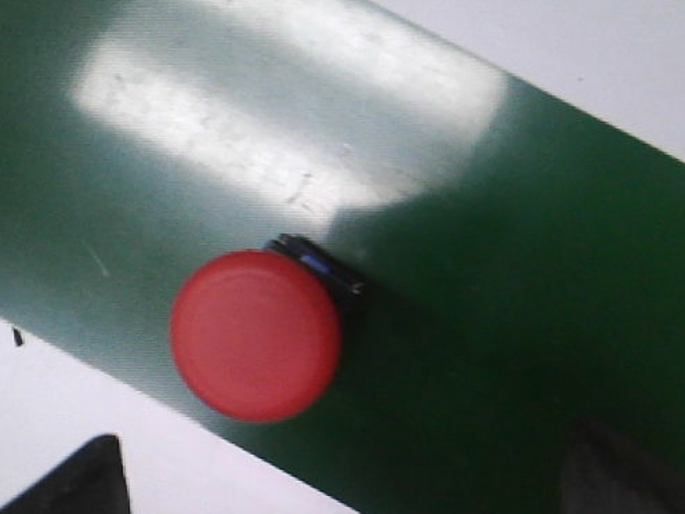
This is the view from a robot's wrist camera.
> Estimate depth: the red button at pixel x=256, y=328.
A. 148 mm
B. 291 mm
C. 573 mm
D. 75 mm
A
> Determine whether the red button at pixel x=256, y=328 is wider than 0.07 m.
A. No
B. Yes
A
